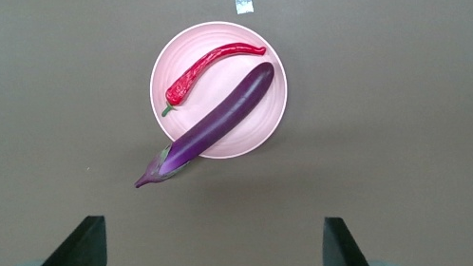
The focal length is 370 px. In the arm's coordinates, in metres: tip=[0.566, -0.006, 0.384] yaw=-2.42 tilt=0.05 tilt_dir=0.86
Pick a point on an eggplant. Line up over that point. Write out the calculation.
Eggplant: pixel (246, 96)
Going straight down, the gripper lands at: (244, 108)
Gap right in the picture ~ 0.003 m
Gap up in the picture ~ 0.016 m
Picture right, in the arm's axes = (cos(yaw), sin(yaw)) = (cos(-2.42), sin(-2.42)) = (-0.751, -0.661)
Picture up, in the arm's axes = (-sin(yaw), cos(yaw)) = (0.661, -0.751)
Move = gap right * picture right + gap up * picture up = 0.003 * (-0.751, -0.661) + 0.016 * (0.661, -0.751) = (0.008, -0.014) m
Goal = tip + move = (0.566, -0.006) + (0.008, -0.014) = (0.574, -0.020) m
Length of the move = sqrt(0.008**2 + (-0.014)**2) = 0.016 m
Already lined up (within 0.02 m)? 0.016 < 0.02, so yes
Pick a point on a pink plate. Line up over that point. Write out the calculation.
Pink plate: pixel (195, 41)
Going straight down, the gripper lands at: (244, 108)
Gap right in the picture ~ -0.071 m
Gap up in the picture ~ 0.092 m
Picture right, in the arm's axes = (cos(yaw), sin(yaw)) = (cos(-2.42), sin(-2.42)) = (-0.751, -0.661)
Picture up, in the arm's axes = (-sin(yaw), cos(yaw)) = (0.661, -0.751)
Move = gap right * picture right + gap up * picture up = -0.071 * (-0.751, -0.661) + 0.092 * (0.661, -0.751) = (0.114, -0.022) m
Goal = tip + move = (0.566, -0.006) + (0.114, -0.022) = (0.680, -0.028) m
Length of the move = sqrt(0.114**2 + (-0.022)**2) = 0.116 m
Already lined up (within 0.02 m)? 0.116 >= 0.02, so no
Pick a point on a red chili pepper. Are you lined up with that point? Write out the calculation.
Red chili pepper: pixel (178, 90)
Going straight down, the gripper lands at: (244, 108)
Gap right in the picture ~ -0.095 m
Gap up in the picture ~ 0.022 m
Picture right, in the arm's axes = (cos(yaw), sin(yaw)) = (cos(-2.42), sin(-2.42)) = (-0.751, -0.661)
Picture up, in the arm's axes = (-sin(yaw), cos(yaw)) = (0.661, -0.751)
Move = gap right * picture right + gap up * picture up = -0.095 * (-0.751, -0.661) + 0.022 * (0.661, -0.751) = (0.086, 0.046) m
Goal = tip + move = (0.566, -0.006) + (0.086, 0.046) = (0.652, 0.040) m
Length of the move = sqrt(0.086**2 + 0.046**2) = 0.098 m
Lined up (within 0.02 m)? 0.098 >= 0.02, so no
